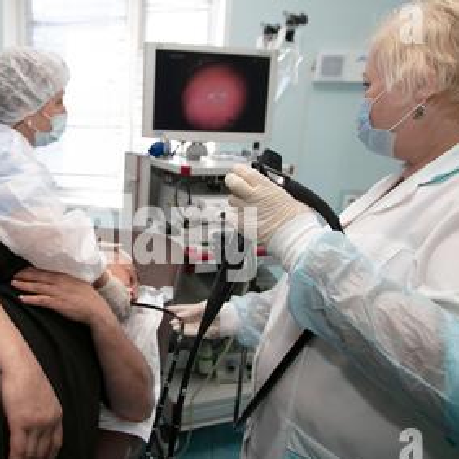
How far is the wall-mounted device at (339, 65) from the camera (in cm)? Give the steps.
Edge pixels: (314, 66), (364, 68)
Real size ≈ 29.8 cm
Apparent size = sqrt((364 - 314)^2 + (68 - 66)^2) = 50 px
Focal length ≈ 460 px
Distance = focal length * real size / apparent size = 460 * 29.8 / 50 = 274.2 cm
